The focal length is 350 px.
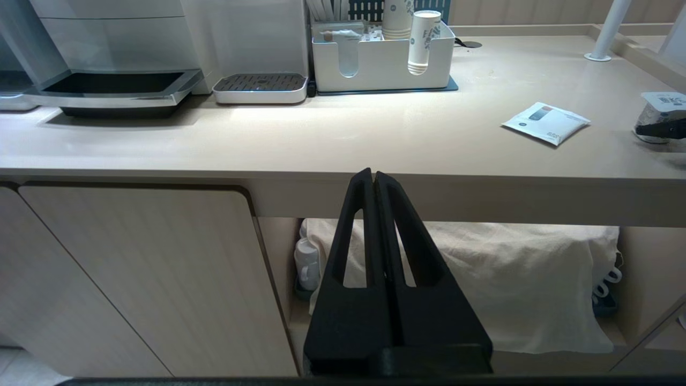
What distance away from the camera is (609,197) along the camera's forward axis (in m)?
0.505

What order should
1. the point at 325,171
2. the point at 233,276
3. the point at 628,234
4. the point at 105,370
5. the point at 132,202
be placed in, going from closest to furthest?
the point at 325,171, the point at 132,202, the point at 233,276, the point at 628,234, the point at 105,370

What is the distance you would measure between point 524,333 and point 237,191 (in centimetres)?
72.9

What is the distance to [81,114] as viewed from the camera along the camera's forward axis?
0.686 meters

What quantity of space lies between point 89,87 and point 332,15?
49.2 cm

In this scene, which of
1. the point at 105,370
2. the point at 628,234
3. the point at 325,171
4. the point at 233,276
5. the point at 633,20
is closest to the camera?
the point at 325,171

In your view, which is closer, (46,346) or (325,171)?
(325,171)

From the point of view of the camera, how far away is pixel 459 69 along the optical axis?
2.651 feet

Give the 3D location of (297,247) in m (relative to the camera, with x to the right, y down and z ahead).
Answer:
(-0.105, 0.121, 0.827)

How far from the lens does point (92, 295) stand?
802 millimetres

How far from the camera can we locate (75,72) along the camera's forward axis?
0.725 m

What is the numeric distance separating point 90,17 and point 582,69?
103.0 cm

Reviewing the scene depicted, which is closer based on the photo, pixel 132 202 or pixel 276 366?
pixel 132 202

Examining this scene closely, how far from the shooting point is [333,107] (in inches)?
26.84

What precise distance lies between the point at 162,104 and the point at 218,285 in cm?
36.9

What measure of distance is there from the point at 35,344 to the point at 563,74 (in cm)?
157.9

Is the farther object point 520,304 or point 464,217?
point 520,304

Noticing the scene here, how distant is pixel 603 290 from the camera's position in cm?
81.5

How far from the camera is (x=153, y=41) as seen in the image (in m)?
0.671

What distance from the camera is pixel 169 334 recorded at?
892mm

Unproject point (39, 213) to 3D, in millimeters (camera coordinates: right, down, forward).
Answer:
(-545, 31, 625)

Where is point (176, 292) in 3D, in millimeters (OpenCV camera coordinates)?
(-363, 210, 759)

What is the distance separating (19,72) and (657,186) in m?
1.271
